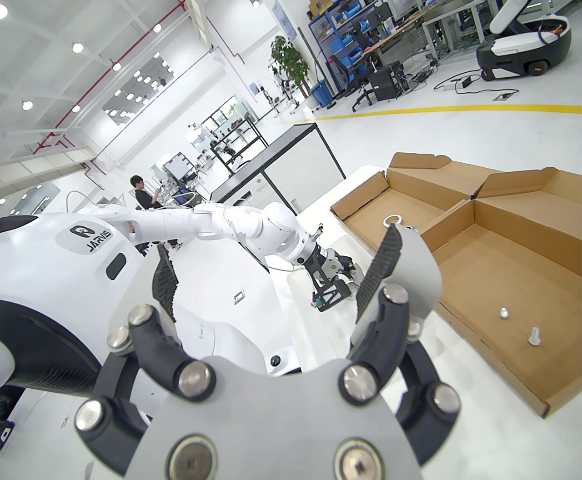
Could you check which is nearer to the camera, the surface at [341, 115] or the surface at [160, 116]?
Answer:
the surface at [341, 115]
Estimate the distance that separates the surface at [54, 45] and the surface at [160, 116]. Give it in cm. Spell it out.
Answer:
two hundred thirty-eight centimetres
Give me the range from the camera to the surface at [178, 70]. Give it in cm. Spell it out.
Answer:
five hundred twenty-one centimetres
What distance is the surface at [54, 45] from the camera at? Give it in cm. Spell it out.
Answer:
three hundred sixteen centimetres
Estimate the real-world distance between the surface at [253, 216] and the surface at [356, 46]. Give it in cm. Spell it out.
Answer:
four hundred sixty-eight centimetres
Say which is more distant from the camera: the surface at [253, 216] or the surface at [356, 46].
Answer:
the surface at [356, 46]
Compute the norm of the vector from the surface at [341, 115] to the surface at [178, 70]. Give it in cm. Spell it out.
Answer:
four hundred seventeen centimetres
